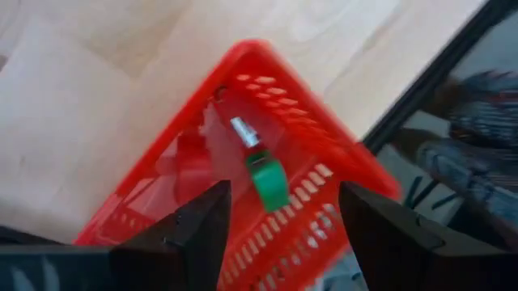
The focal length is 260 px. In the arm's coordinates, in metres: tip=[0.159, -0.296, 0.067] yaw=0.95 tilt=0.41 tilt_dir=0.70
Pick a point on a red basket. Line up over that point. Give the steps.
Red basket: at (324, 175)
Going straight down, the gripper lands at: (239, 140)
Gap right in the image ≈ 0.052 m
Gap up in the image ≈ -0.026 m
Image right, in the arm's axes = (cos(yaw), sin(yaw)) = (cos(0.95), sin(0.95)) = (0.582, 0.813)
Image up, in the arm's axes = (-sin(yaw), cos(yaw)) = (-0.813, 0.582)
Move = gap right * image right + gap up * image up = 0.052 * (0.582, 0.813) + (-0.026) * (-0.813, 0.582) = (0.051, 0.027) m
New position = tip + move = (0.159, -0.296) + (0.051, 0.027) = (0.210, -0.269) m
Length of the move = sqrt(0.051^2 + 0.027^2) = 0.058 m
Lined up before the move (within 0.02 m)? 0.058 >= 0.02, so no
